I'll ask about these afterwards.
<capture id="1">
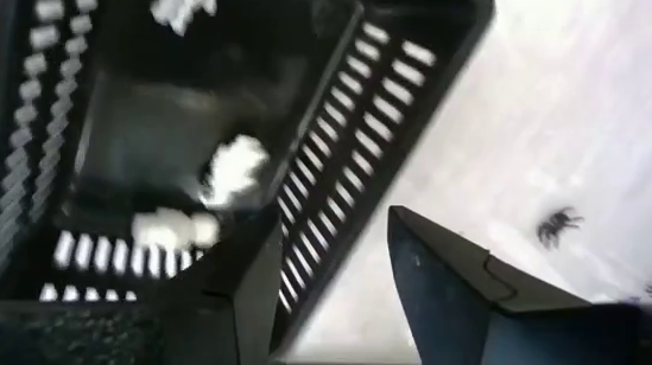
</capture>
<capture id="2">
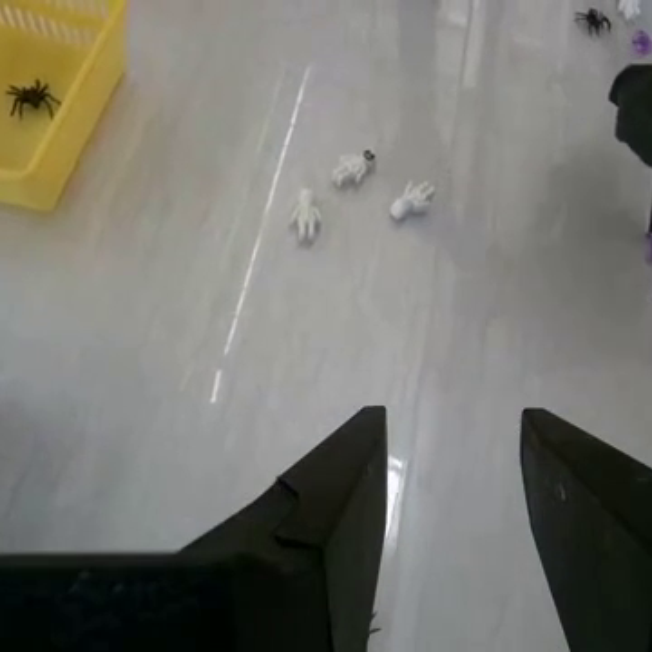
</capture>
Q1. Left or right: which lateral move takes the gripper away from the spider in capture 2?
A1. right

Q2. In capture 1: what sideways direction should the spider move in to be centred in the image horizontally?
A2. left

